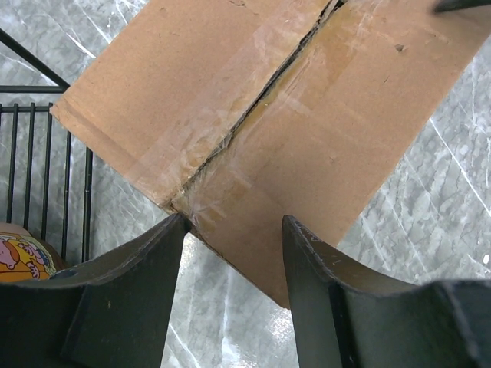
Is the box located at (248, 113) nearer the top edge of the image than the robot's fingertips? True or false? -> true
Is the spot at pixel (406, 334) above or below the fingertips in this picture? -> below
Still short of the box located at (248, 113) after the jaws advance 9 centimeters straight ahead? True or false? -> false
